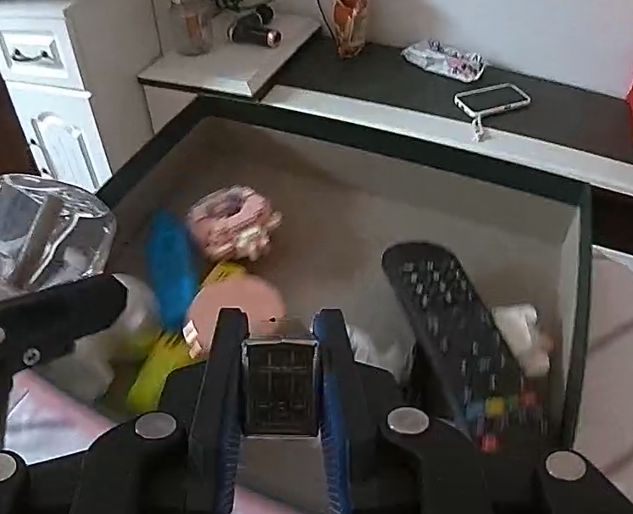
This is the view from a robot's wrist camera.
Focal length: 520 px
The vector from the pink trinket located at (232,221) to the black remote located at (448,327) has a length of 0.140 m.
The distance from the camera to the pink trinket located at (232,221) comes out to 0.304 m.
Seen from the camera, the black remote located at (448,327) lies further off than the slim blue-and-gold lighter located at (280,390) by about 0.136 m.
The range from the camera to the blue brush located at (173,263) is 0.288 m.
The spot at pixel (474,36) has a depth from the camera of 1.102 m.
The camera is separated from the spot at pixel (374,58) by 1.139 m.
